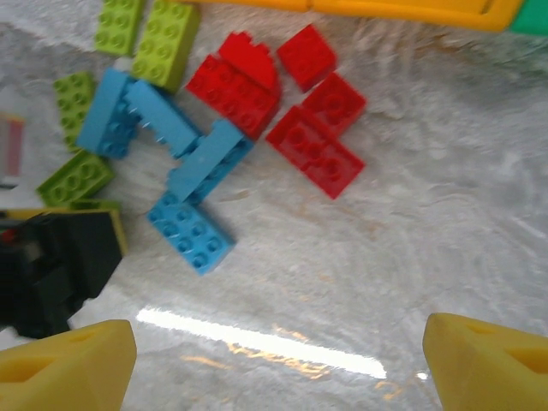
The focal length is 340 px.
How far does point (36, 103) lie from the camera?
295 millimetres

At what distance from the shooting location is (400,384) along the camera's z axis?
0.232 meters

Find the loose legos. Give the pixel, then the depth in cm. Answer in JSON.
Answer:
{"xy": [223, 128], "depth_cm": 22.7}

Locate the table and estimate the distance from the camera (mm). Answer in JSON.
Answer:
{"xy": [428, 240], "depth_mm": 230}

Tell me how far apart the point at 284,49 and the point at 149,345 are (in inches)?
9.84

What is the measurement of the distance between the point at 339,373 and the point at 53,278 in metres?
0.194

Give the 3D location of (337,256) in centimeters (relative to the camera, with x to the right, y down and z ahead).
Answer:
(4.5, 3.7, 24.2)

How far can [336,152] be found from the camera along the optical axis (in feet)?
0.742

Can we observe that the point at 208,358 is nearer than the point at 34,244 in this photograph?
No

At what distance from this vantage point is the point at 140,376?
270 mm

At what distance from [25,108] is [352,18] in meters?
0.291

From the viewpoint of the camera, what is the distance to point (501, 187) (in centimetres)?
22.2

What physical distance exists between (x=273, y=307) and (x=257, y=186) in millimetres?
92

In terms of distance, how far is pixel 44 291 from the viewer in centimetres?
16.9

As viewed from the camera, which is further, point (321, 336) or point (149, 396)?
point (149, 396)

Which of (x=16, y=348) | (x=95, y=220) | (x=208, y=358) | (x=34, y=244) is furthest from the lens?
(x=208, y=358)

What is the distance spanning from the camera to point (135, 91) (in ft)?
0.789

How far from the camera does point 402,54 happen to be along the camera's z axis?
23.6cm

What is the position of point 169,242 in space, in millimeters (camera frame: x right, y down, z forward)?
(-78, 27, 247)
